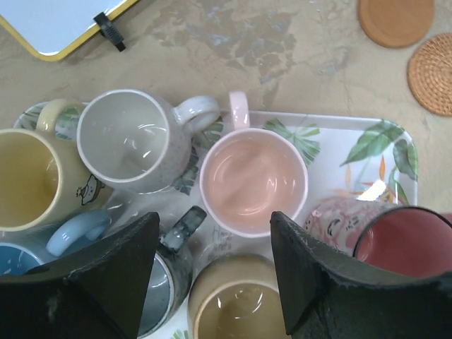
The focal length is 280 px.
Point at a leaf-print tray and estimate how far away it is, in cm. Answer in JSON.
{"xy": [363, 159], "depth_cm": 31.6}
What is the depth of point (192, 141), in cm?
31.0
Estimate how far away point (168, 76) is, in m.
0.318
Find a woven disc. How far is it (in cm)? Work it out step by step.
Position in the image: (431, 63)
Endpoints: (429, 39), (429, 110)
Apparent size = 110 - 39 = 71 px
Real size: about 8.4 cm
Depth = focal length * real size / apparent size = 280 * 8.4 / 71 = 33.1 cm
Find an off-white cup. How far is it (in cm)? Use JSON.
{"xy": [134, 138], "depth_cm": 30.5}
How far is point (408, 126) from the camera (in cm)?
32.3
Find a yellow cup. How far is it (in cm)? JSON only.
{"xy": [47, 186], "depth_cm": 28.0}
